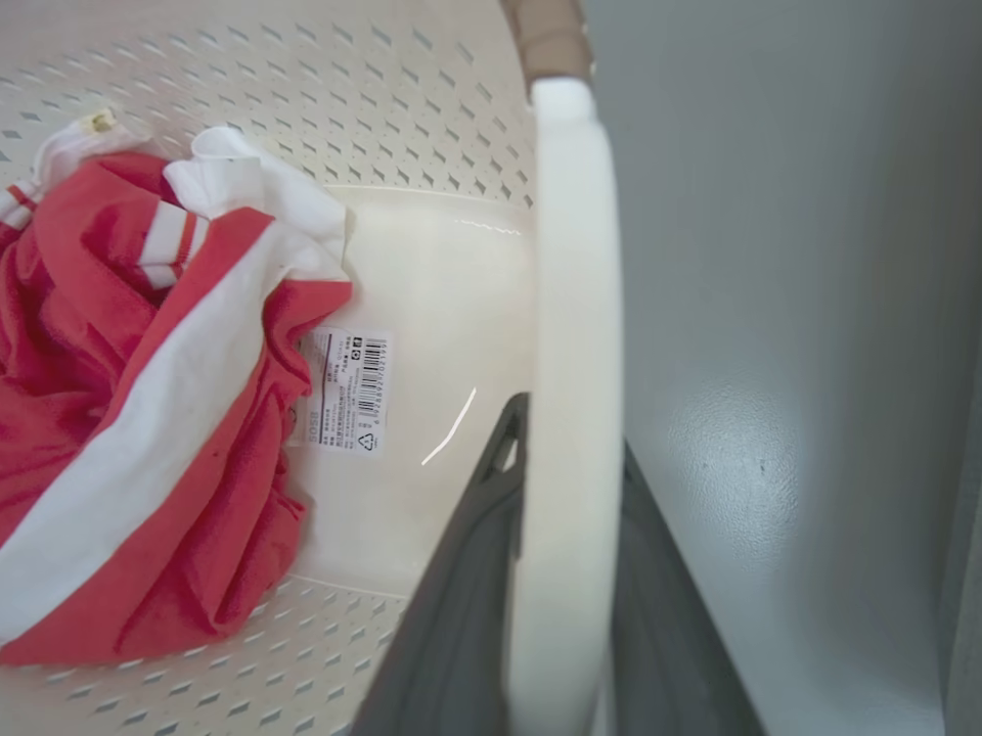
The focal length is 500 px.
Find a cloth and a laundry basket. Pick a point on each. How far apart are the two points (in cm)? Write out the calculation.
Cloth: at (92, 386), depth ~ 16.7 cm
Laundry basket: at (378, 88), depth ~ 16.1 cm
Offset in the image plane ~ 14.1 cm
Depth offset = 16.7 - 16.1 = 0.6 cm
Total distance = sqrt(offset in the image plane**2 + depth offset**2) = sqrt(14.1**2 + 0.6**2) = 14.1 cm
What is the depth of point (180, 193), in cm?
17.9
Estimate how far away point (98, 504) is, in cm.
15.0
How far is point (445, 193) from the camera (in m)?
0.219
